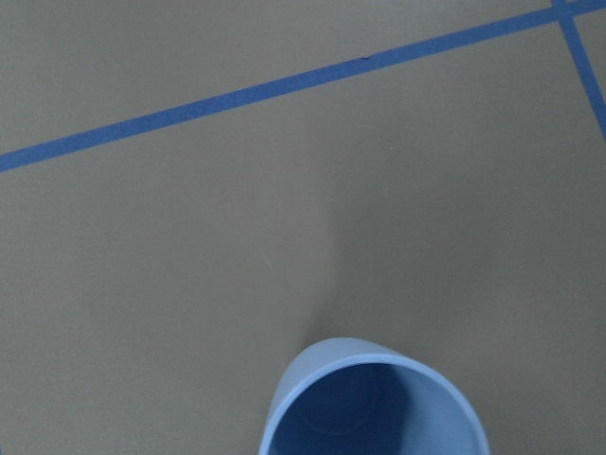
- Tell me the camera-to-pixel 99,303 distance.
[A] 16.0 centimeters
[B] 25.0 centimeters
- B
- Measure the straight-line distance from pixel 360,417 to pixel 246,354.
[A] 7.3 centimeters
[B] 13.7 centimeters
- A
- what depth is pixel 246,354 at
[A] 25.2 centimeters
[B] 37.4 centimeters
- A
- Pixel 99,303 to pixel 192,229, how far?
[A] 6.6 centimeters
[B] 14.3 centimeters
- A
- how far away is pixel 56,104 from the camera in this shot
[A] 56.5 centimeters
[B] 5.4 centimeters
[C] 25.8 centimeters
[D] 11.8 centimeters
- C
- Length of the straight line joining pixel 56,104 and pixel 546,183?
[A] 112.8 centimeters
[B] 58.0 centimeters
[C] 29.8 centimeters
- C
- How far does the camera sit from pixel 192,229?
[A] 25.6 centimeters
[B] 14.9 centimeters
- A
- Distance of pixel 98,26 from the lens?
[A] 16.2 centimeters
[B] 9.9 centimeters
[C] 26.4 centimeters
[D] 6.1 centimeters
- C
